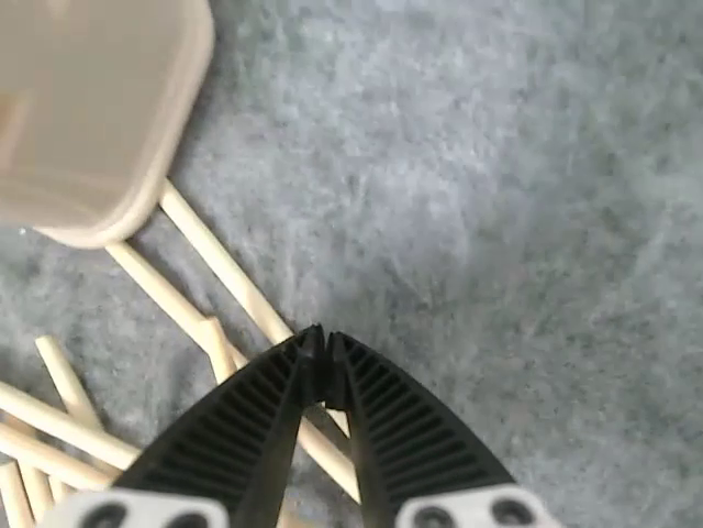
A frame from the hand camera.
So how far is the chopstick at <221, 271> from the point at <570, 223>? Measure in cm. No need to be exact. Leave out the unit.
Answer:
9
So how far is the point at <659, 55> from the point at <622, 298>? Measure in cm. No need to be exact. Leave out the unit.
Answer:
6
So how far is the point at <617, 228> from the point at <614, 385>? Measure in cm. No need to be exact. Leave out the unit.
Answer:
4
